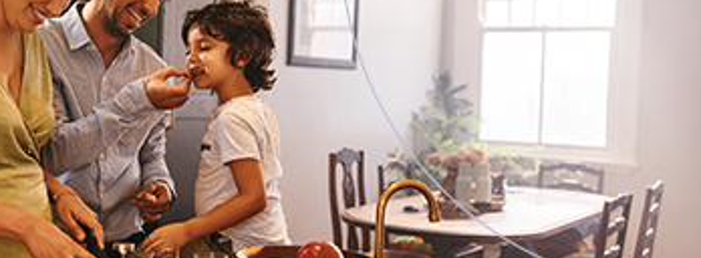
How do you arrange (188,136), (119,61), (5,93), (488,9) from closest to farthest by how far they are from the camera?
(5,93) < (488,9) < (119,61) < (188,136)

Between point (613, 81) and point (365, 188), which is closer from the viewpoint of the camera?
point (613, 81)

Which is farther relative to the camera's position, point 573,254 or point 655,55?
point 573,254

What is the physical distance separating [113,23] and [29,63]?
15.3 inches

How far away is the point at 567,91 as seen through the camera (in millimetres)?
1287

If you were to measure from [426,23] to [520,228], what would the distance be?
0.40 metres

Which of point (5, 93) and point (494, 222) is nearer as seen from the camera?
point (5, 93)

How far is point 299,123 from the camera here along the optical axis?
9.20 ft

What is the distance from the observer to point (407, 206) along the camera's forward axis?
2715mm

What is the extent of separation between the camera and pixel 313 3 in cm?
277

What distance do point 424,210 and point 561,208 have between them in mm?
1190

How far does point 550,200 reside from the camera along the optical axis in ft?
4.71

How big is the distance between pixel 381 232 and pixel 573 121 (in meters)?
0.33

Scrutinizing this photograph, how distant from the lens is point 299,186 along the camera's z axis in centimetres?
277

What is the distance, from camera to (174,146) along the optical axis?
2482 mm

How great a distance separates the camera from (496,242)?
1.70 m

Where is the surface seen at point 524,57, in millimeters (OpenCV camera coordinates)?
(260, -108, 1348)

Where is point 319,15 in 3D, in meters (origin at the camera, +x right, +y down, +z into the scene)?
(-0.10, -0.35, 2.68)

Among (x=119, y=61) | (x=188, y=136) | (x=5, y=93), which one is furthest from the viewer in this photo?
(x=188, y=136)

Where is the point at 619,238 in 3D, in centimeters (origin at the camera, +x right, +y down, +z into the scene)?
(36, 15, 123)

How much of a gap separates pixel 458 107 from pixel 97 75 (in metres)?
0.69

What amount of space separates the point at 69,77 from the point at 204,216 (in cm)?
37

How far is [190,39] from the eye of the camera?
5.97ft
